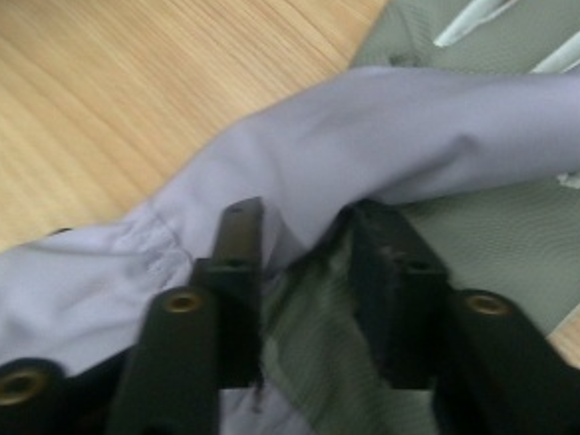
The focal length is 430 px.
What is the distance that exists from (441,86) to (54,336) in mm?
115

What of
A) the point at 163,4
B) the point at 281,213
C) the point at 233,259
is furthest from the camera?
the point at 163,4

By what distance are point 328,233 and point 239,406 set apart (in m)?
0.047

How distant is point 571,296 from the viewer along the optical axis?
0.397 feet

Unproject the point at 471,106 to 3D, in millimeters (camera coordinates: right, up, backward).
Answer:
(36, 22, -88)

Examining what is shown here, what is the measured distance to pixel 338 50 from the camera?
0.168 metres

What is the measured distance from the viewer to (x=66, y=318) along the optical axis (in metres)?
0.116

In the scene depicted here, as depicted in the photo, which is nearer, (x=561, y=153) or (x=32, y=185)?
(x=561, y=153)

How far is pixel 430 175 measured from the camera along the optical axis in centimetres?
9.4

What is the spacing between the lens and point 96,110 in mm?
158

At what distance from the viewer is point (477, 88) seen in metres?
0.091

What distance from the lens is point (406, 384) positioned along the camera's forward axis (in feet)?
0.261

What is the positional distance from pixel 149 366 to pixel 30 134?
136 mm

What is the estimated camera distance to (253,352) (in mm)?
76

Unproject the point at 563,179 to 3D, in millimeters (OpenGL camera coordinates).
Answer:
(80, 11, -130)

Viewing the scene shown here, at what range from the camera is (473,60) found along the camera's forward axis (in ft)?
0.487

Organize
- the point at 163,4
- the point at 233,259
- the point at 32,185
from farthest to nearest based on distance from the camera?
the point at 163,4, the point at 32,185, the point at 233,259

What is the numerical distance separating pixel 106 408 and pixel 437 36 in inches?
5.87

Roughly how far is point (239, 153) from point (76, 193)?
0.249ft

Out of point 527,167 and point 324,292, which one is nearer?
point 527,167

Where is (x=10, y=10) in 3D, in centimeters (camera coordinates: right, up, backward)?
(-11.7, 8.7, -17.3)

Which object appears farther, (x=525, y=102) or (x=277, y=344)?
(x=277, y=344)

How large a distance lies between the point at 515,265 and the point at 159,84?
0.443 feet
